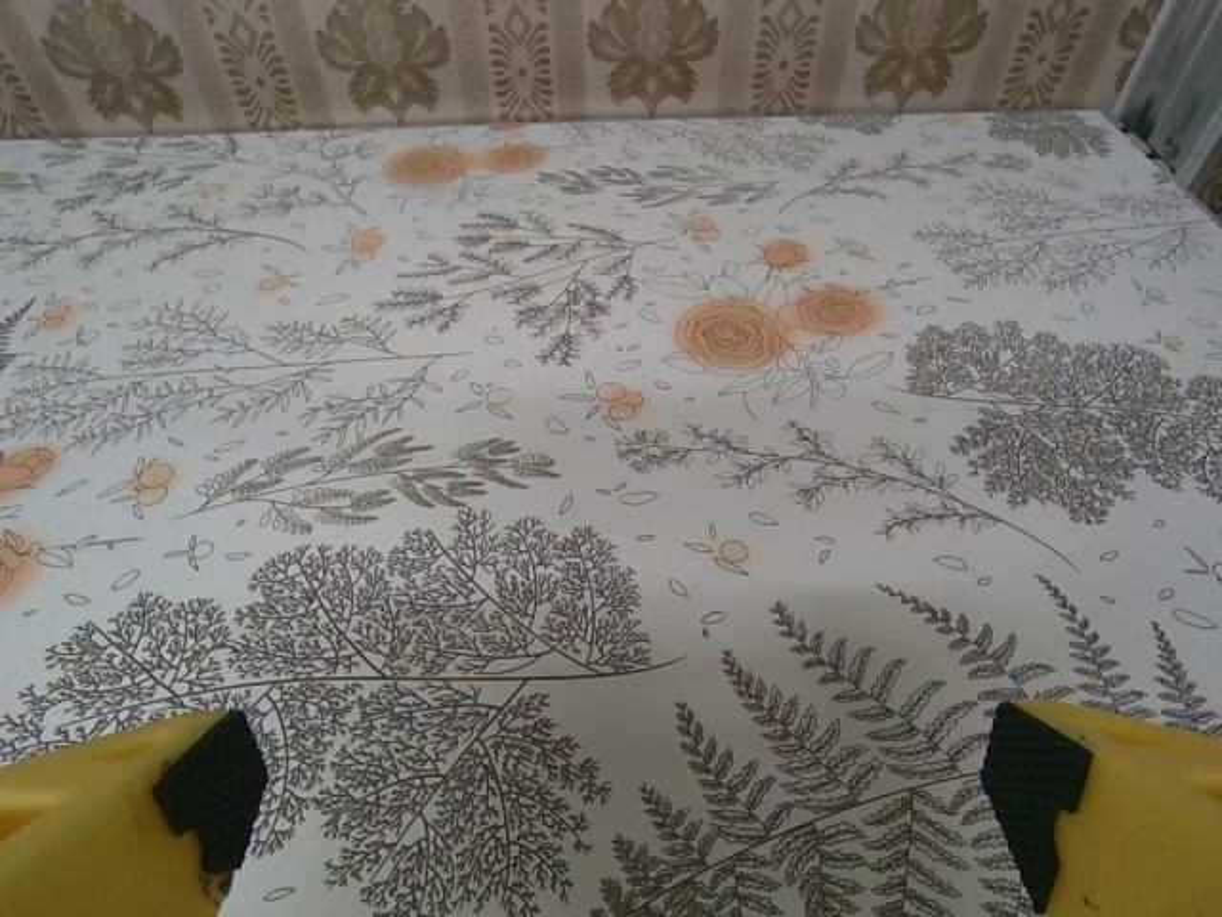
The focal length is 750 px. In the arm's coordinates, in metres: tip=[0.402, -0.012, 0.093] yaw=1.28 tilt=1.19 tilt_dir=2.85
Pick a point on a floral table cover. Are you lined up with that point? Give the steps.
Floral table cover: at (617, 495)
Going straight down, the gripper lands at: (631, 897)
Error right in the picture ≈ -0.002 m
Error up in the picture ≈ 0.104 m
Picture right, in the arm's axes = (cos(yaw), sin(yaw)) = (cos(1.28), sin(1.28)) = (0.287, 0.958)
Picture up, in the arm's axes = (-sin(yaw), cos(yaw)) = (-0.958, 0.287)
Move = error right × picture right + error up × picture up = -0.002 × (0.287, 0.958) + 0.104 × (-0.958, 0.287) = (-0.100, 0.028) m
New position = tip + move = (0.402, -0.012) + (-0.100, 0.028) = (0.302, 0.016) m
Length of the move = √((-0.100)² + 0.028²) = 0.104 m
Lined up (within 0.02 m)? 0.104 ≥ 0.02, so no
